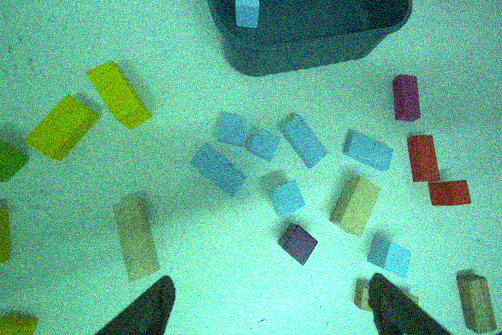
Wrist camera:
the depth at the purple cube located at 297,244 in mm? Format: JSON {"value_mm": 212}
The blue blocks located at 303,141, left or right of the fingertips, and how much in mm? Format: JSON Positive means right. {"right_mm": 38}
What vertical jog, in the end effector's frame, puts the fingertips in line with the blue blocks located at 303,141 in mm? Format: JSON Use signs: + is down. {"down_mm": -10}
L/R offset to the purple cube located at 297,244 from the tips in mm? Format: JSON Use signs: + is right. {"right_mm": 27}
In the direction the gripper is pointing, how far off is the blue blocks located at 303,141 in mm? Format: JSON {"value_mm": 174}
